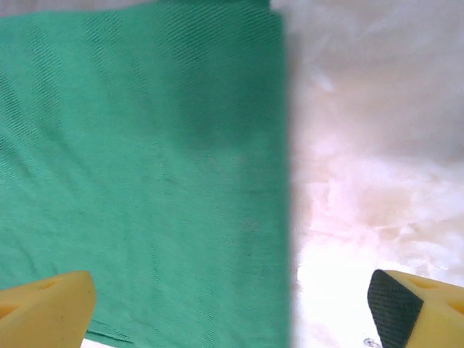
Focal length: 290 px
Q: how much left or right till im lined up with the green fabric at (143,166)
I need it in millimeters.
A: 61 mm left.
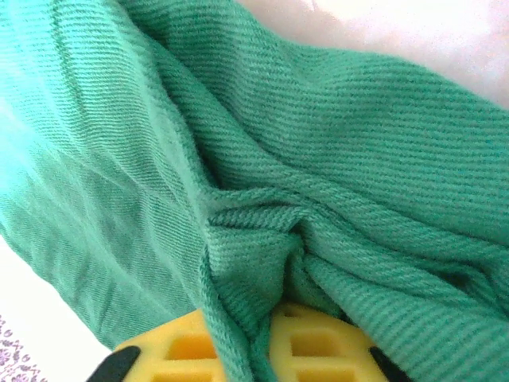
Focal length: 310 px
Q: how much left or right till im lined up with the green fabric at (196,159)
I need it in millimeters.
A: 14 mm left.
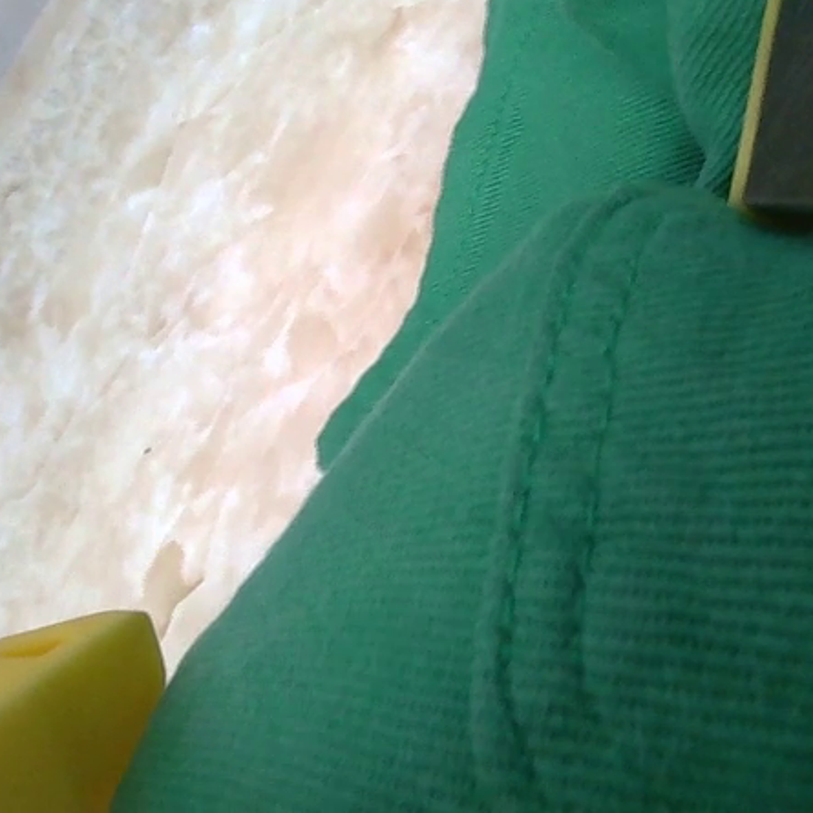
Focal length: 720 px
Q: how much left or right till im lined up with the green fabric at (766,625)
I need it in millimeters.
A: 16 mm right.
